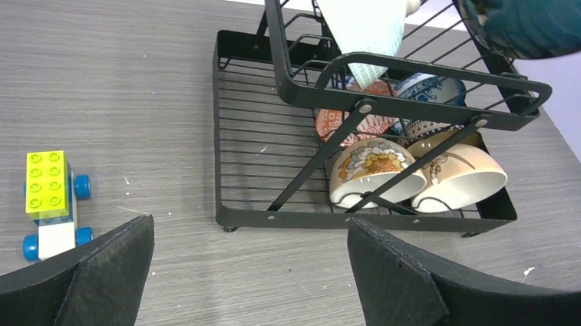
whats the distance gripper tips -> the rack near (281, 72)
106 mm.

Find the left/right offset of the floral cream bowl near (369, 163) relative to the tips of the gripper.
Right by 131 mm.

Report the distance the floral cream bowl near (369, 163) lies ahead of the fingertips along the gripper's heading.
177 mm.

